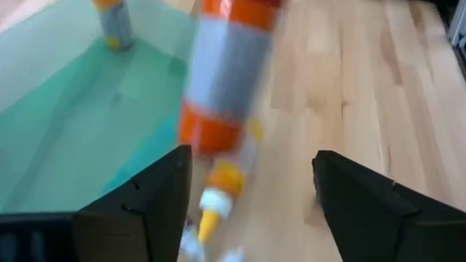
Side to side, the width of the white cap seen at 215,201 is about 0.019 m.
At full length, the white cap seen at 215,201 measures close to 0.027 m.
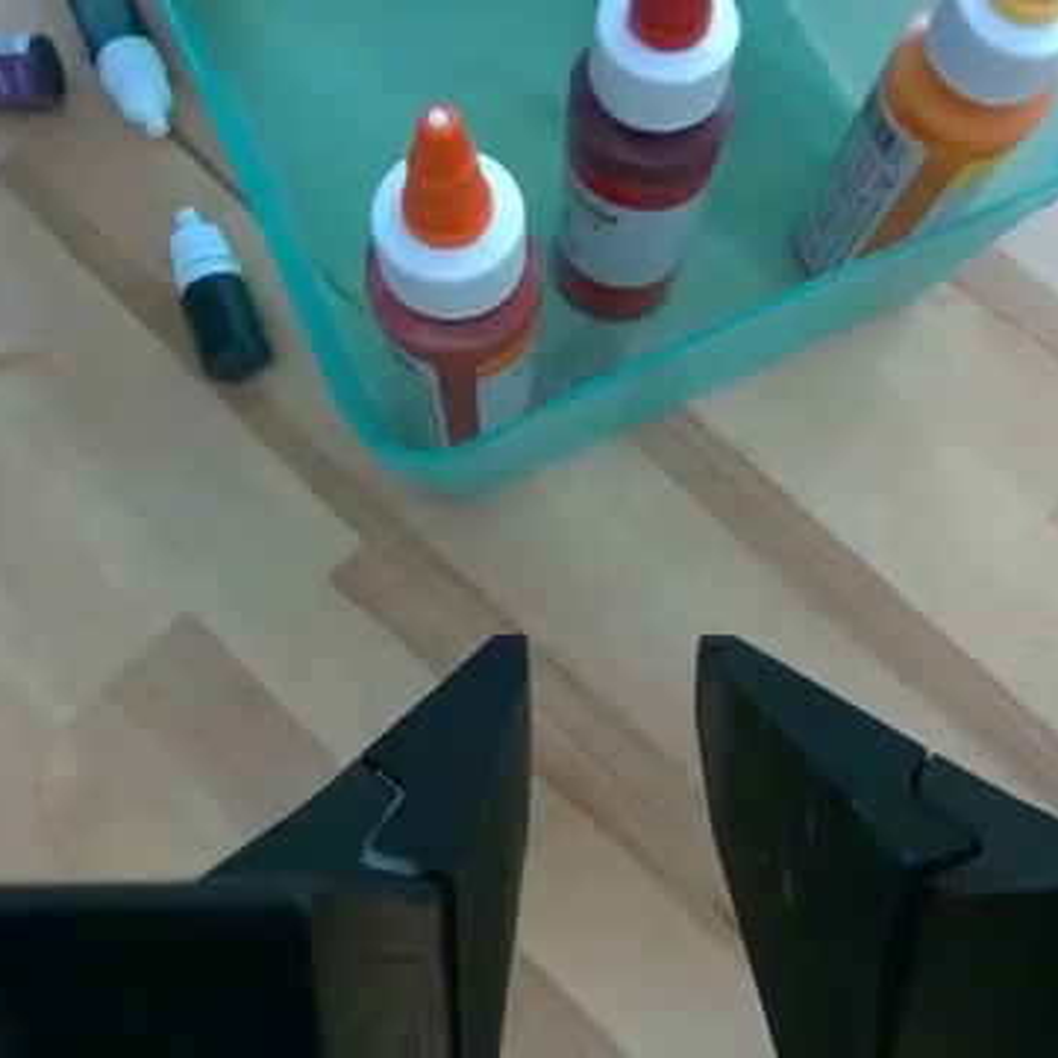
Side to side, the width of the orange cap seen at 445,189 is about 0.012 m.
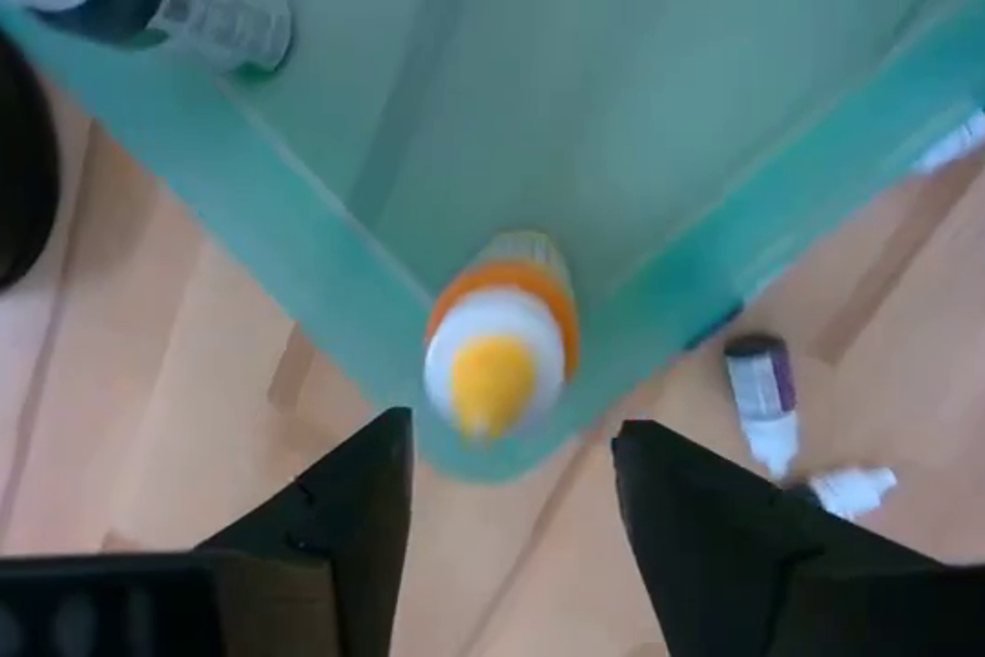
Side to side, the width of the small bottle seen at 759,373 is about 0.018 m.
